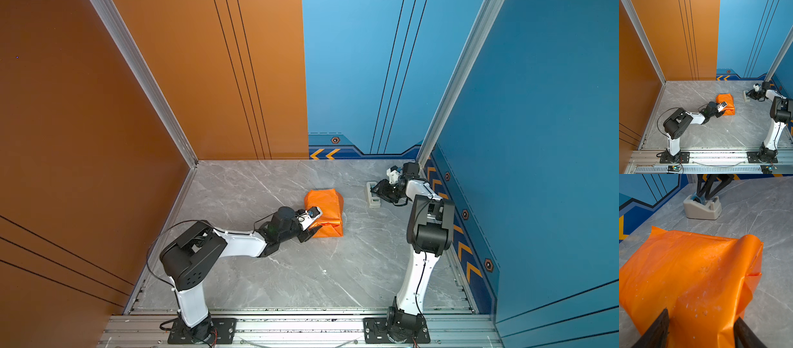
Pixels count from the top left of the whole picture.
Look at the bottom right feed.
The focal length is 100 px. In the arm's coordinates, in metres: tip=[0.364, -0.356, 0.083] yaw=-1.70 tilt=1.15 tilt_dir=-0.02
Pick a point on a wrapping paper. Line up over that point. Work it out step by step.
Wrapping paper: at (691, 267)
Spot straight below the gripper: (699, 314)
Error right in the image ≈ -0.007 m
Error up in the image ≈ 0.044 m
Image right, in the arm's axes = (cos(yaw), sin(yaw)) = (cos(-1.70), sin(-1.70)) = (-0.129, -0.992)
Image up, in the arm's axes = (-sin(yaw), cos(yaw)) = (0.992, -0.129)
Move = error right × image right + error up × image up = -0.007 × (-0.129, -0.992) + 0.044 × (0.992, -0.129) = (0.045, 0.001) m
Goal = tip + move = (0.364, -0.356) + (0.045, 0.001) = (0.409, -0.355) m
Length of the move = √(0.045² + 0.001²) = 0.045 m
Lined up already (within 0.02 m)? 0.045 ≥ 0.02, so no
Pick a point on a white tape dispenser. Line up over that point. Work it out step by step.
White tape dispenser: at (701, 208)
Spot straight below the gripper: (699, 314)
Error right in the image ≈ -0.001 m
Error up in the image ≈ 0.272 m
Image right, in the arm's axes = (cos(yaw), sin(yaw)) = (cos(-1.70), sin(-1.70)) = (-0.129, -0.992)
Image up, in the arm's axes = (-sin(yaw), cos(yaw)) = (0.992, -0.129)
Move = error right × image right + error up × image up = -0.001 × (-0.129, -0.992) + 0.272 × (0.992, -0.129) = (0.270, -0.034) m
Goal = tip + move = (0.364, -0.356) + (0.270, -0.034) = (0.634, -0.390) m
Length of the move = √(0.270² + (-0.034)²) = 0.272 m
Lined up already (within 0.02 m)? 0.272 ≥ 0.02, so no
